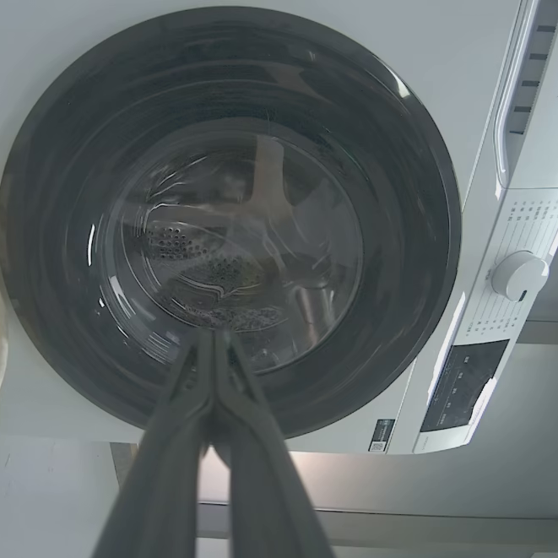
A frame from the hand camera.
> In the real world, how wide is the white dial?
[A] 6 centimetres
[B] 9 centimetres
A
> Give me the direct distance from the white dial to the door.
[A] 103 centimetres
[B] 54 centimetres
B
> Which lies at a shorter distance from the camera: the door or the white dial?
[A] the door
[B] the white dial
A
